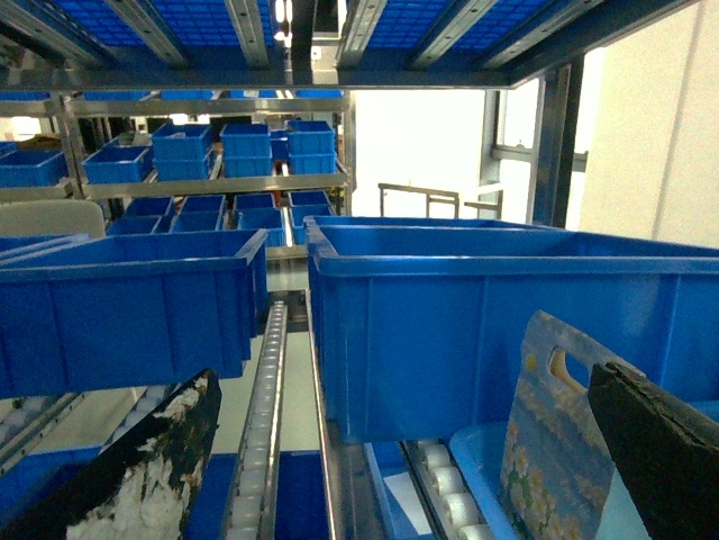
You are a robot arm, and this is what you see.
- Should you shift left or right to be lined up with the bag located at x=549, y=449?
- Right!
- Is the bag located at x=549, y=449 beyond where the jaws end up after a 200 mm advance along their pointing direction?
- no
